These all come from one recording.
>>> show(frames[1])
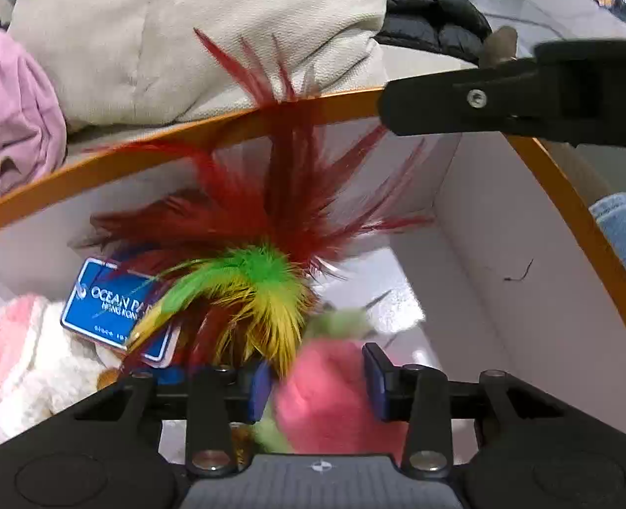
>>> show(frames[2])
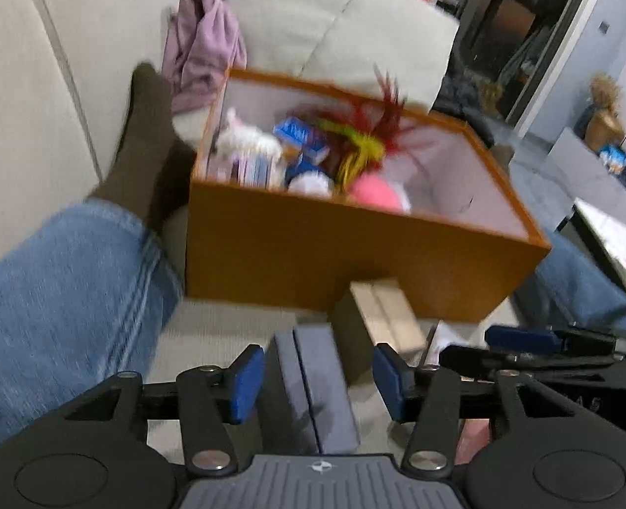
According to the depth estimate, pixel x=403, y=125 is 402 mm from the camera.
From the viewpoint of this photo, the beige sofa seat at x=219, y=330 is 274 mm away.
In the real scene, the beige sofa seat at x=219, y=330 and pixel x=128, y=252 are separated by 95 mm, point to point.
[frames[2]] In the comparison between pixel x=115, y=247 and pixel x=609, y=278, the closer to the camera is pixel x=115, y=247.
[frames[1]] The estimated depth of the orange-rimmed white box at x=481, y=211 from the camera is 199 mm.
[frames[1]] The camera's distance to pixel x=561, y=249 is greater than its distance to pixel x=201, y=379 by 55 mm.
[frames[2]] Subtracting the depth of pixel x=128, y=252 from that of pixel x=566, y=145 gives 2059 mm.
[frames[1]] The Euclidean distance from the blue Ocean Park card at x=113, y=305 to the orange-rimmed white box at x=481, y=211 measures 200 mm.
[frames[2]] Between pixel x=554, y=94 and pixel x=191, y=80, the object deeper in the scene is pixel x=554, y=94.
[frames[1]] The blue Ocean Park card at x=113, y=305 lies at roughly 149 mm from the camera.
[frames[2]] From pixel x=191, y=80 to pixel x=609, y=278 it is 940 mm.
